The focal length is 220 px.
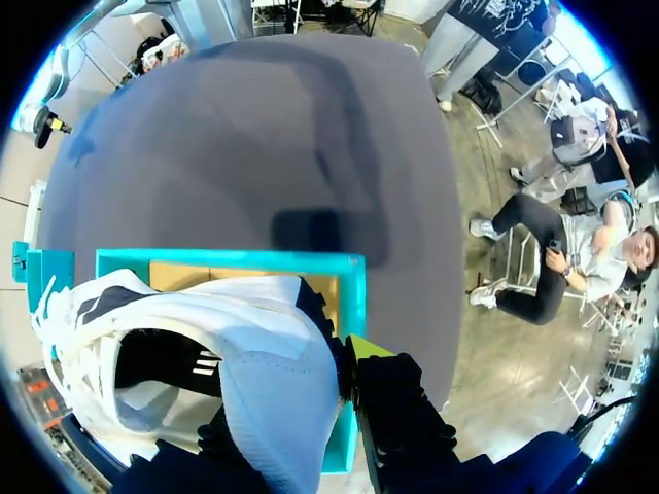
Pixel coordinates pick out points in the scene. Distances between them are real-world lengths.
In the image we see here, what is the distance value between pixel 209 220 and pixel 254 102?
26.2 cm

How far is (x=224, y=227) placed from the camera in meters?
0.33

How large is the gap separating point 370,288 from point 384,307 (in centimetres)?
4.0

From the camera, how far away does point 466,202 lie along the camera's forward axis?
1.18m

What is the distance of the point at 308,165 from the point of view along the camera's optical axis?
0.35 meters

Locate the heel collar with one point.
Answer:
(273, 382)

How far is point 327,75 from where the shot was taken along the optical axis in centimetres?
37.1

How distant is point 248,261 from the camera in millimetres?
198

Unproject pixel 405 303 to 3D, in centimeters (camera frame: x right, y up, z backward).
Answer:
(12.9, -8.6, -34.1)

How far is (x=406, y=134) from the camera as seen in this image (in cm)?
36.9

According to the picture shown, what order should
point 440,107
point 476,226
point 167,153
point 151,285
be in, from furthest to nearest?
point 440,107 > point 476,226 > point 167,153 > point 151,285

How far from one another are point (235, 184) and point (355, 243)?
22.7 cm

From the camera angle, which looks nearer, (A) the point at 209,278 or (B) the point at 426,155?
(A) the point at 209,278

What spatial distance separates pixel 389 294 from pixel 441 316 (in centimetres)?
11.4

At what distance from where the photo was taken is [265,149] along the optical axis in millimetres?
347

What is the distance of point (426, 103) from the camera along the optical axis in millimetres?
384

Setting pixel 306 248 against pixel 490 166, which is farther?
pixel 490 166

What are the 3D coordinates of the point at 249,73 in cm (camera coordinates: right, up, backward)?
(-18.4, 42.2, -36.1)
